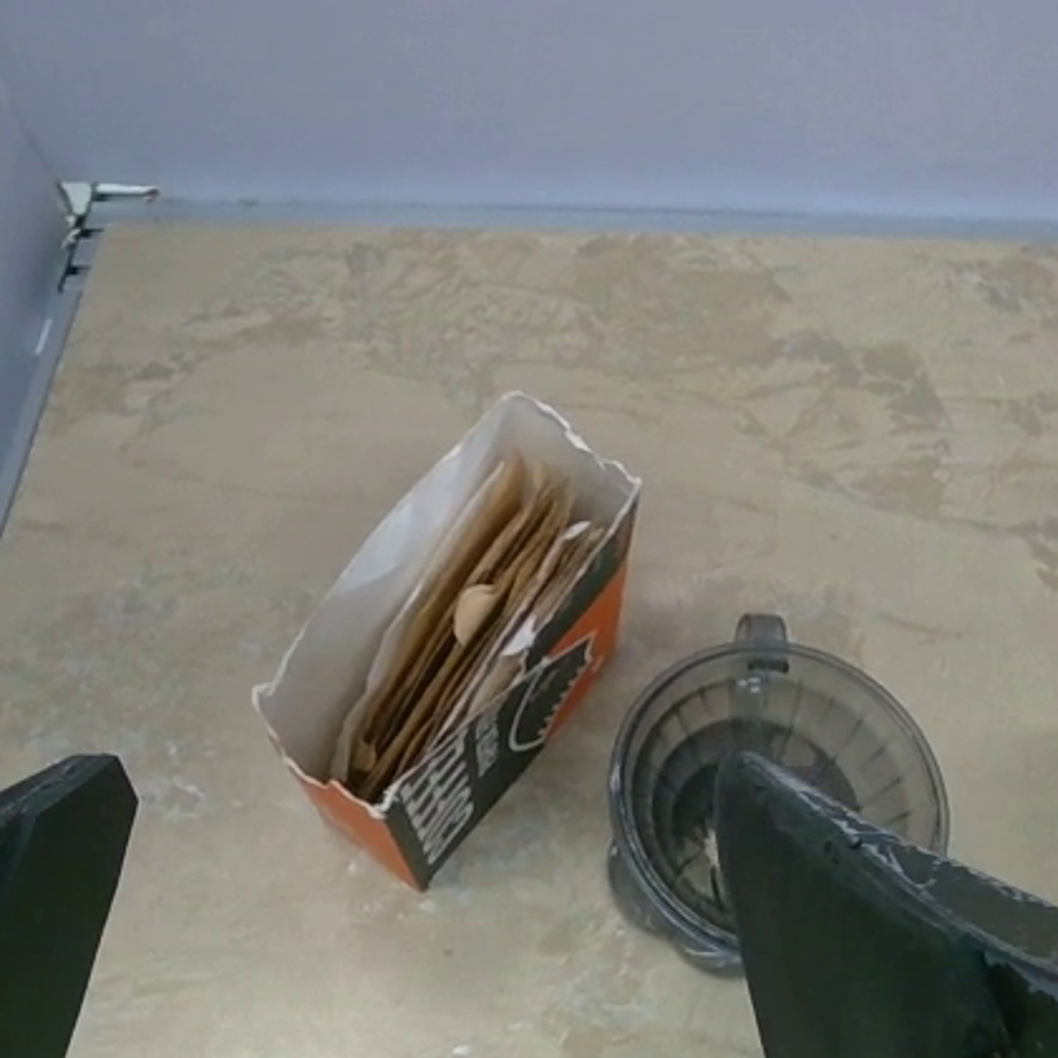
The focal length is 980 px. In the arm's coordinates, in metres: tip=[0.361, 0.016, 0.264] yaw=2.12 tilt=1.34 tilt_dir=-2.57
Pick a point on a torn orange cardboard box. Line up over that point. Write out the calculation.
Torn orange cardboard box: at (462, 636)
Spot straight below the gripper: (478, 1001)
Gap right in the picture ≈ 0.000 m
Gap up in the picture ≈ 0.095 m
Picture right, in the arm's axes = (cos(yaw), sin(yaw)) = (cos(2.12), sin(2.12)) = (-0.522, 0.853)
Picture up, in the arm's axes = (-sin(yaw), cos(yaw)) = (-0.853, -0.522)
Move = gap right × picture right + gap up × picture up = 0.000 × (-0.522, 0.853) + 0.095 × (-0.853, -0.522) = (-0.081, -0.050) m
Goal = tip + move = (0.361, 0.016) + (-0.081, -0.050) = (0.280, -0.034) m
Distance to move = √((-0.081)² + (-0.050)²) = 0.095 m
Lined up to begin with (within 0.02 m)? 0.095 ≥ 0.02, so no
